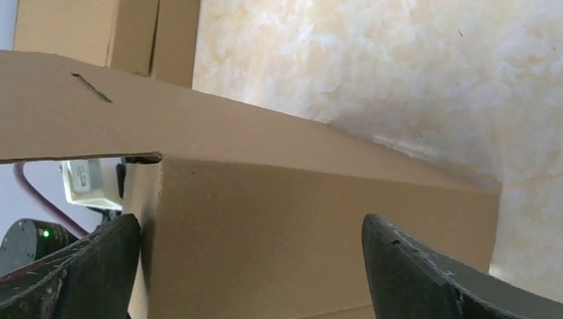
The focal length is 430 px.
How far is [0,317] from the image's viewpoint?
0.065 meters

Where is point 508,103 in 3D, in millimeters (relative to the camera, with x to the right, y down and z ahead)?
(163, -40, 315)

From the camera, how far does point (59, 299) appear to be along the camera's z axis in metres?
0.085

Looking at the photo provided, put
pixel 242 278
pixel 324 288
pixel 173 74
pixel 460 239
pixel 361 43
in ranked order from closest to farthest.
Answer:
1. pixel 242 278
2. pixel 324 288
3. pixel 460 239
4. pixel 361 43
5. pixel 173 74

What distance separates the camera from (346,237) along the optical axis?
0.186m

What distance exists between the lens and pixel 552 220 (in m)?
0.293

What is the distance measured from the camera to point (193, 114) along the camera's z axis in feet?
0.680

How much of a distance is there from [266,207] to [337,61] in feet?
0.988

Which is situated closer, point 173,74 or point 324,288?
point 324,288

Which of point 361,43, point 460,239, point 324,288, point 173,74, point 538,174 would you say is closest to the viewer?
point 324,288

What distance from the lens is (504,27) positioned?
31.7 cm

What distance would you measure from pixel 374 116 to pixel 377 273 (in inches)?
11.02

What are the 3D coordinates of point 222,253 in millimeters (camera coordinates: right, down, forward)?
(-20, 32, 145)

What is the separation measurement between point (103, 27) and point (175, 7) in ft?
0.338

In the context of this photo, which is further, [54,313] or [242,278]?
[242,278]

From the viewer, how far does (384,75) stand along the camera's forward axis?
39.0 centimetres

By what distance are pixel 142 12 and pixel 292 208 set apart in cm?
46.9

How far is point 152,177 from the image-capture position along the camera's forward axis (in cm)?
13.3

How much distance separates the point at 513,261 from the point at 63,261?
30.7 centimetres

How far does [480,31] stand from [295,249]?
254mm

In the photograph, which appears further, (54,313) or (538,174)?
(538,174)

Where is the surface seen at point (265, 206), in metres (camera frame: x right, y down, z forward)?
(-0.006, 0.017, 0.154)

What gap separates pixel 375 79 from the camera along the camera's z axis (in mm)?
396
